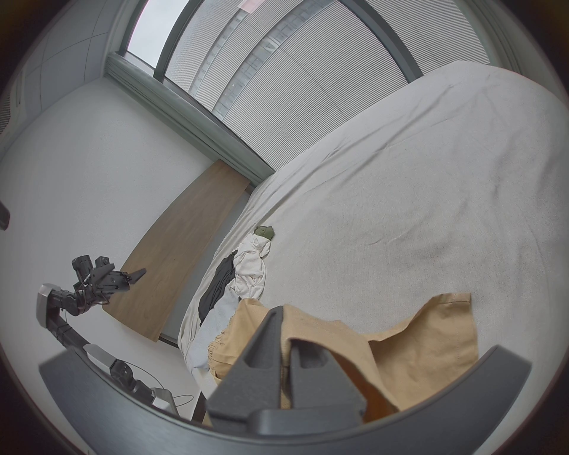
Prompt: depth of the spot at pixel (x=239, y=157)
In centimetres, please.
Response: 127.3 centimetres

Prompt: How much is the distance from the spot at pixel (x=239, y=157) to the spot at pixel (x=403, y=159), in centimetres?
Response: 127.9 centimetres

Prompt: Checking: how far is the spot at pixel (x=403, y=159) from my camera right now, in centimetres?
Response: 29.5 centimetres

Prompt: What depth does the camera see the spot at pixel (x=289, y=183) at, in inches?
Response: 31.8 inches

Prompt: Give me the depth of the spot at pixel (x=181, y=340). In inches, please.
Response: 24.2 inches

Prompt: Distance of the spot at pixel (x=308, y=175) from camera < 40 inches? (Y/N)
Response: Y

